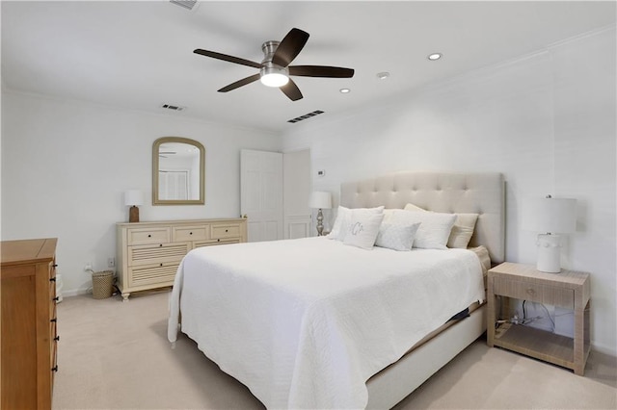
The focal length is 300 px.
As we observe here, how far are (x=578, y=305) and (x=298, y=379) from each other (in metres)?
2.05

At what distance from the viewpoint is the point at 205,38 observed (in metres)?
2.40

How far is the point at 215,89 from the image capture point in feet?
11.6

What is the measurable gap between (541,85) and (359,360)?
9.40ft

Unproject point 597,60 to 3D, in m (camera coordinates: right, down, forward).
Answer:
(2.30, -1.15, 2.37)

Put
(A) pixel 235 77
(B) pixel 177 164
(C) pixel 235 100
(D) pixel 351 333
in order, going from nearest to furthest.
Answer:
(D) pixel 351 333 → (A) pixel 235 77 → (C) pixel 235 100 → (B) pixel 177 164

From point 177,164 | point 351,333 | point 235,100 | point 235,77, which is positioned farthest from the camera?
point 177,164

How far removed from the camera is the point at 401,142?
3736 millimetres

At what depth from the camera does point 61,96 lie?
369 cm

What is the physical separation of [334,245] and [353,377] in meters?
1.72

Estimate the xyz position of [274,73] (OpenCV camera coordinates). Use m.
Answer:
(-0.27, -1.05, 2.38)

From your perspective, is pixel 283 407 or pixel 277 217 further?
pixel 277 217

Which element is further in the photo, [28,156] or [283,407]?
[28,156]

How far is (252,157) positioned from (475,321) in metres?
4.13

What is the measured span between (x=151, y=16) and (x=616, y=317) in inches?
162

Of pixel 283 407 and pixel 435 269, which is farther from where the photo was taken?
pixel 435 269

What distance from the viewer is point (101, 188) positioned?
407 centimetres

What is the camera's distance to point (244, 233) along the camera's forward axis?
15.8 ft

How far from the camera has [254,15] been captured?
2.11 meters

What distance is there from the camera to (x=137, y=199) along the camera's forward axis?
405 centimetres

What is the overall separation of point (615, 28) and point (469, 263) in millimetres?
2098

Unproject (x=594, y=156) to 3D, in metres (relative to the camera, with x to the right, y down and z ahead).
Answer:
(2.28, -0.39, 2.37)

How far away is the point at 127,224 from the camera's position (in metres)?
3.77
